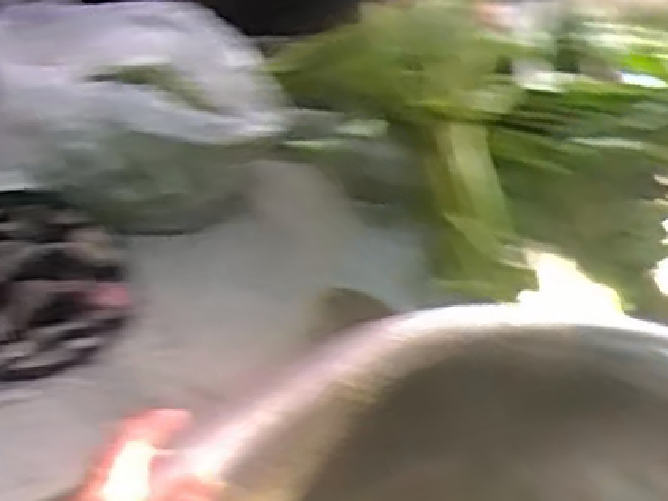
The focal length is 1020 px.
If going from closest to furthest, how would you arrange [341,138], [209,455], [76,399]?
[209,455] < [76,399] < [341,138]

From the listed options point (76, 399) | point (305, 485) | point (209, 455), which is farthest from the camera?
point (76, 399)

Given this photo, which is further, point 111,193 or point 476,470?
point 111,193

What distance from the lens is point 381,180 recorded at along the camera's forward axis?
1062mm

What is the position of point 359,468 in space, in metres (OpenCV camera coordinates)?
(0.018, 0.155, 0.723)

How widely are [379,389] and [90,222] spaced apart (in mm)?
415

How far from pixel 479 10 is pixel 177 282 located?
0.45 metres

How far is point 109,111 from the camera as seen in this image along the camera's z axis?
1007 mm

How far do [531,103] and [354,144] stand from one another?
20.9cm

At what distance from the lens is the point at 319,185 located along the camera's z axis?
40.31 inches

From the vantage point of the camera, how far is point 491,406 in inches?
28.75

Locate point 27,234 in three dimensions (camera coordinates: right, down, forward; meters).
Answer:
(-0.287, -0.015, 0.958)

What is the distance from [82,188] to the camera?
1.04 m

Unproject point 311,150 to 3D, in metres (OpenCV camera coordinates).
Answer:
(-0.022, -0.099, 1.014)

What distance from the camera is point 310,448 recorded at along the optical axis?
2.242ft

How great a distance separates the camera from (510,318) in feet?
2.39

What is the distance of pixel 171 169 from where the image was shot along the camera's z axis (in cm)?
102.6

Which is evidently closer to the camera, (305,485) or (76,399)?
(305,485)

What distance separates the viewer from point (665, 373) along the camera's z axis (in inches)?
27.97

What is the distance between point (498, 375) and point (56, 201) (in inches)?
19.57

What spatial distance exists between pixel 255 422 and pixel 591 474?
26.9cm

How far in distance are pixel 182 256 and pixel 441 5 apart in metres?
0.41

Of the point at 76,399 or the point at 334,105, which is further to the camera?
the point at 334,105
